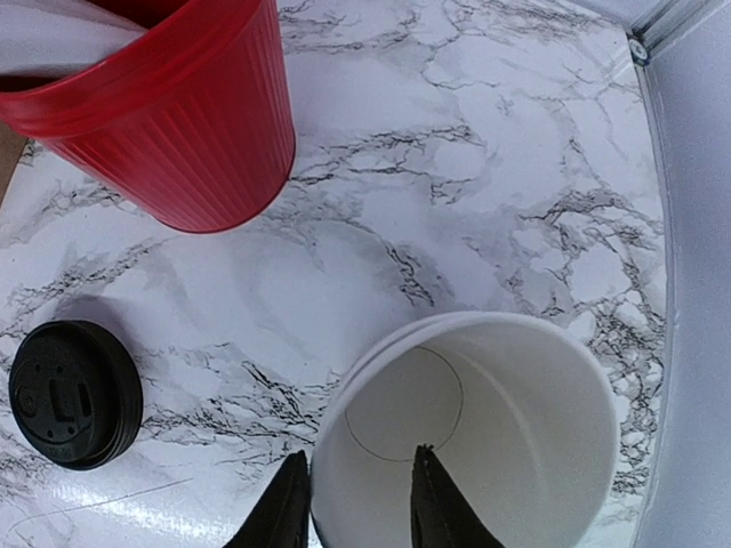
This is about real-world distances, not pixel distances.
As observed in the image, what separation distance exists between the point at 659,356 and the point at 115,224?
15.40 inches

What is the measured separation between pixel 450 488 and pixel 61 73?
128 millimetres

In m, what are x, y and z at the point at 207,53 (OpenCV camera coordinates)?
(-0.039, -0.057, 0.088)

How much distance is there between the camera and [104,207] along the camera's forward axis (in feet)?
0.699

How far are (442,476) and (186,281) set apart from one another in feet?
0.597

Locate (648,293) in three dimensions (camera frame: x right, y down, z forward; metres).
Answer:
(0.218, 0.017, 0.238)

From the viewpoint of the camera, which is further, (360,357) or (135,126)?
(360,357)

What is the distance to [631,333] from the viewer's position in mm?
233

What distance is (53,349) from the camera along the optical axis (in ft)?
0.558

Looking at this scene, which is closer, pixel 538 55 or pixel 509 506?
pixel 509 506

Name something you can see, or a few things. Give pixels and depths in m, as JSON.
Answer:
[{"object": "small black cup", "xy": [75, 395], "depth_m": 0.167}]

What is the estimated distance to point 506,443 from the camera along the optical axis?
0.129 meters

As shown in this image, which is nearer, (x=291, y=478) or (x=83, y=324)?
(x=291, y=478)

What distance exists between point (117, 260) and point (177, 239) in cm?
4.3

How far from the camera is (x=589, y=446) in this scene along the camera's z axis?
0.322 ft

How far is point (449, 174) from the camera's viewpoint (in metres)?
0.235

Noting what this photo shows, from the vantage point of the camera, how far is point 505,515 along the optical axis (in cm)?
11.0

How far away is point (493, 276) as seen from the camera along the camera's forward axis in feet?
0.749
